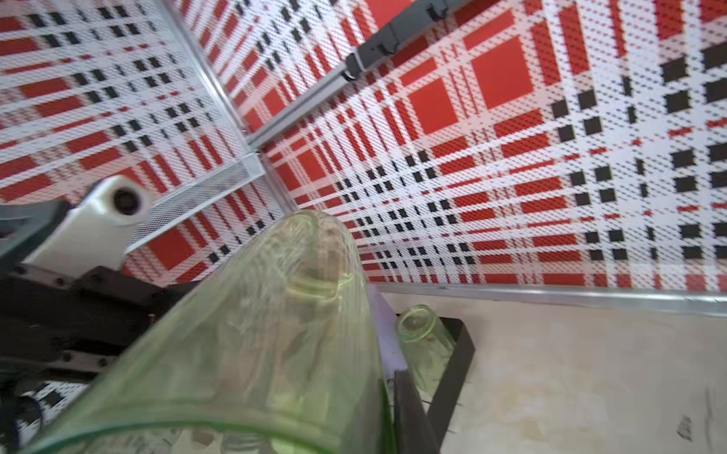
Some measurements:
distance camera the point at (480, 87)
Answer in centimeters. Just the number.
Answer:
42.5
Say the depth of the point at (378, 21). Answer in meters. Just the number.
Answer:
0.457
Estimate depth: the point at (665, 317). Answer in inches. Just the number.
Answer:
14.1
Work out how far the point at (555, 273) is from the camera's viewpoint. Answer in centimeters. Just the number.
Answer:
52.0
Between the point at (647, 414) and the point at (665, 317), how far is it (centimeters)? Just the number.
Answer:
13.7
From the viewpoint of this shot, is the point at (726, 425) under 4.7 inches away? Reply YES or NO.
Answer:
NO
